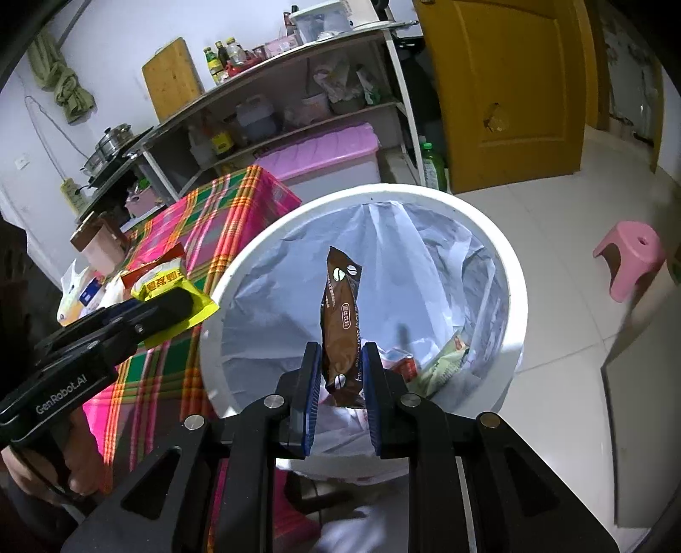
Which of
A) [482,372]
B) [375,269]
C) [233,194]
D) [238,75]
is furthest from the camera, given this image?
[238,75]

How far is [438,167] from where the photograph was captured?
910mm

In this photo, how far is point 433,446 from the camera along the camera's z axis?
0.184 feet

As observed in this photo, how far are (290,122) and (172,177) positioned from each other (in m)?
0.591

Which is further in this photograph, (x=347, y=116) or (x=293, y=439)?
(x=347, y=116)

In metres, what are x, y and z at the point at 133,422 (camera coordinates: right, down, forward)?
(-0.195, 0.129, 0.165)

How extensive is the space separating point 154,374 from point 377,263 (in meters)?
0.257

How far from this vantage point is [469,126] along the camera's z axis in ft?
2.458

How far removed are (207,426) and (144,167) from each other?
1.191m

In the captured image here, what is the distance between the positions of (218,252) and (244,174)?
0.745 ft

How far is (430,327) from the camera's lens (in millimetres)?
286

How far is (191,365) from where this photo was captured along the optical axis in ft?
0.608

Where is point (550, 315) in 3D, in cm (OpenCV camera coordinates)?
(61.2, 8.6, 57.1)

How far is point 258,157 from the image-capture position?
115.6cm

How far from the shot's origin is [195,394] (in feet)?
0.549

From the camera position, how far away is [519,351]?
10.9 cm

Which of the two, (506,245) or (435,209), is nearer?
(506,245)
